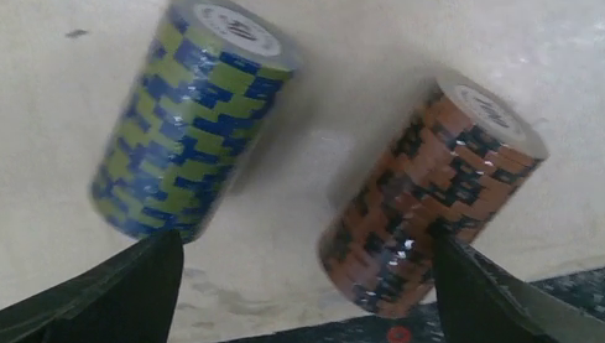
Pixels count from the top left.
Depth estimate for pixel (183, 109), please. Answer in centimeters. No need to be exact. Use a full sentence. The z-distance from the camera to pixel (183, 109) is 14 cm.
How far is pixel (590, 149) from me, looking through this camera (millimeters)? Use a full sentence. Seen from the camera, pixel (590, 149) lies at a depth of 173 mm.
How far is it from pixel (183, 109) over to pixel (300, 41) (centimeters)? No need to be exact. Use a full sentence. Measured in 3D, the distance from pixel (183, 109) to pixel (300, 41) is 5 cm.
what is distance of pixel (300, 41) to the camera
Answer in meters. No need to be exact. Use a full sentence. The distance from the camera to pixel (300, 41) is 0.17 m.
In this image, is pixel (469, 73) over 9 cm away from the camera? yes
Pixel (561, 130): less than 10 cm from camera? no
